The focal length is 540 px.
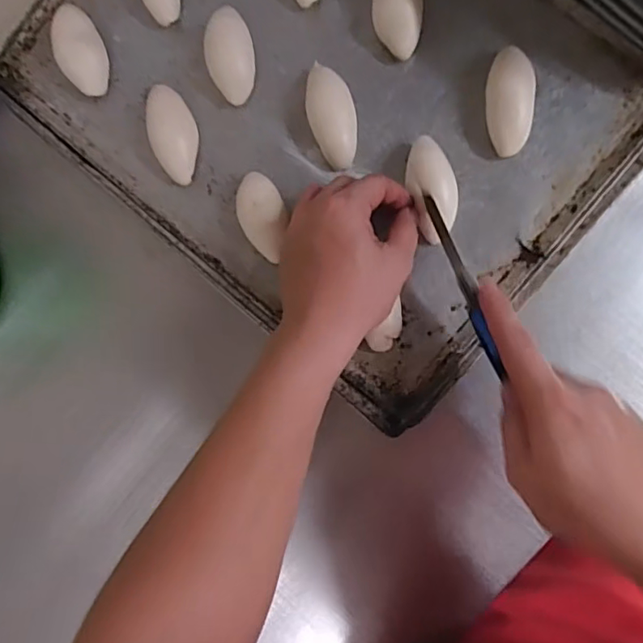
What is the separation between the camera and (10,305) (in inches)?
20.03

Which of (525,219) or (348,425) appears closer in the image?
(525,219)

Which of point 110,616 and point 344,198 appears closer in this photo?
point 110,616

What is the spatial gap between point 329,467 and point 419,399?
115mm

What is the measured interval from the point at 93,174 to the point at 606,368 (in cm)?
44.9

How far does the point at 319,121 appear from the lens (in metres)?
0.425

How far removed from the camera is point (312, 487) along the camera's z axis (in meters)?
0.478

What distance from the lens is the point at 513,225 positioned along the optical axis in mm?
412

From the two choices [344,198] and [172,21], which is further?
[172,21]

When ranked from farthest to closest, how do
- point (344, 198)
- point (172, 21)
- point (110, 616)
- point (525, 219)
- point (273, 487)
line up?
1. point (172, 21)
2. point (525, 219)
3. point (344, 198)
4. point (273, 487)
5. point (110, 616)

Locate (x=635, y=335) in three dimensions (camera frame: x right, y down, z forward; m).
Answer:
(0.246, 0.011, 0.425)

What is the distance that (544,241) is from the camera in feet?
1.336

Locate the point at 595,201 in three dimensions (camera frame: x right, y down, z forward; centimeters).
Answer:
(20.5, -9.0, 40.6)

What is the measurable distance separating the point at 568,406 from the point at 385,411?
0.484ft

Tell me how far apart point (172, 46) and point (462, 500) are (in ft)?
1.507

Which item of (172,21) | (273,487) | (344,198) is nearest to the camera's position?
(273,487)

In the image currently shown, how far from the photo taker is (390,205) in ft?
1.305

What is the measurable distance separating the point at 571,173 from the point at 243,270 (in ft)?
0.864

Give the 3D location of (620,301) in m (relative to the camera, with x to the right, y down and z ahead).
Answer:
(0.237, -0.016, 0.429)

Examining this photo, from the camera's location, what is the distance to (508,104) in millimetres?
405

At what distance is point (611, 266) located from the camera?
0.430 metres

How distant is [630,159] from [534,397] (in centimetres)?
21.9

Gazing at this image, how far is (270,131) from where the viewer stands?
1.476ft
